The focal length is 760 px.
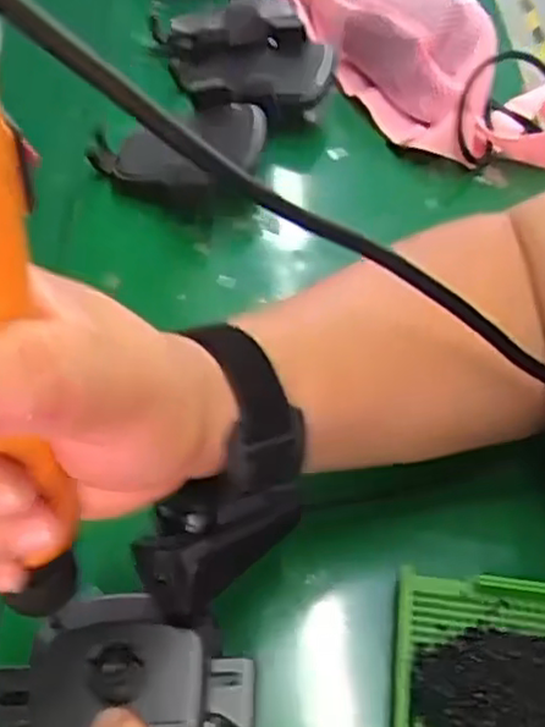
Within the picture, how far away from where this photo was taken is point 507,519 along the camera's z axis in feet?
1.25

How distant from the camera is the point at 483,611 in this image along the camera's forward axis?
1.104 feet

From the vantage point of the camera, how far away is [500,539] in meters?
0.38

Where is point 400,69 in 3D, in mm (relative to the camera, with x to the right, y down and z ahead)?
(94, -216, 569)

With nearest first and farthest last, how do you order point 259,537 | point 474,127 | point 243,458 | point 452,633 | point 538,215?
1. point 243,458
2. point 259,537
3. point 452,633
4. point 538,215
5. point 474,127

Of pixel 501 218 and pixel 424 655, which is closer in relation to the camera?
pixel 424 655

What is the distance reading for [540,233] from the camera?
361mm

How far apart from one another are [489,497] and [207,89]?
32.4 centimetres

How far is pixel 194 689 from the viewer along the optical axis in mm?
271

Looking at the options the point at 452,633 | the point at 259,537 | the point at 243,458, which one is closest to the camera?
the point at 243,458

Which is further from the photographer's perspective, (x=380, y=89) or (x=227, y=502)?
(x=380, y=89)

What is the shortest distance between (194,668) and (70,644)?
4.8 centimetres

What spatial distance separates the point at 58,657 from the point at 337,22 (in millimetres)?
497

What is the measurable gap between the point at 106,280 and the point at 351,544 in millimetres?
227

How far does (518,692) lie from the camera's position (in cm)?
30.7

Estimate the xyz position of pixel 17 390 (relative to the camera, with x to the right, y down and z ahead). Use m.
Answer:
(-0.054, 0.006, 0.161)

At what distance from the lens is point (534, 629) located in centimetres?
33.2

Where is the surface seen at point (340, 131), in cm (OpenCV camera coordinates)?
(5.1, -17.4, 58.0)

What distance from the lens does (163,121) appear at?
0.21 m

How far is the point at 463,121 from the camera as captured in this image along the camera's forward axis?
534mm

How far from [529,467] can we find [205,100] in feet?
1.04

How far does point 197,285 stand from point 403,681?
26.4 centimetres

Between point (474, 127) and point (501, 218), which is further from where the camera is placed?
point (474, 127)
